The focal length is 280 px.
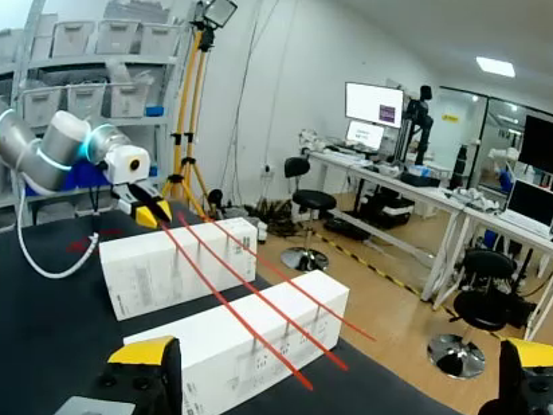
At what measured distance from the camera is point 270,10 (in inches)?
96.26

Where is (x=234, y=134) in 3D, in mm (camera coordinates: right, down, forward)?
(-443, -719, 2772)

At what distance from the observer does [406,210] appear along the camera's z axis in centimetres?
308.4

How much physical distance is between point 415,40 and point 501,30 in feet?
5.657

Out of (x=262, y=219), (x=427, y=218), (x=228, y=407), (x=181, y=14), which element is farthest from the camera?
(x=427, y=218)

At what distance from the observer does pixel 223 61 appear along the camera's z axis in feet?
7.877

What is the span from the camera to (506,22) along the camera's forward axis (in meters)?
1.732

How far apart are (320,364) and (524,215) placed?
6.033ft

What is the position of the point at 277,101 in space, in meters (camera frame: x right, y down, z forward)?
(-0.031, -1.150, 2.952)

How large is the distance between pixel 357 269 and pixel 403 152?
1.617 metres

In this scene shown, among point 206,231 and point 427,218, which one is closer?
point 206,231

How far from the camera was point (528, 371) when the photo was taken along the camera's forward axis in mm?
51

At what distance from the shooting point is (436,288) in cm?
175.9

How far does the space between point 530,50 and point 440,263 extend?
3.044m

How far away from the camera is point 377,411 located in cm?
27.1

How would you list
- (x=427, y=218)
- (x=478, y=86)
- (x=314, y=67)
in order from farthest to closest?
1. (x=478, y=86)
2. (x=427, y=218)
3. (x=314, y=67)

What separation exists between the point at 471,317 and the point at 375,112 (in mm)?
1928

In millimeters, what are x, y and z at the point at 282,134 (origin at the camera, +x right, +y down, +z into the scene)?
(49, -817, 3145)

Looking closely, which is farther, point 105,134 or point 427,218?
point 427,218

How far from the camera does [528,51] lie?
2.049 metres

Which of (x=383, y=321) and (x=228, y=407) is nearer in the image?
(x=228, y=407)

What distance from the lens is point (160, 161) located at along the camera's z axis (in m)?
2.307

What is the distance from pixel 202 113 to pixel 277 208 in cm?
129.6
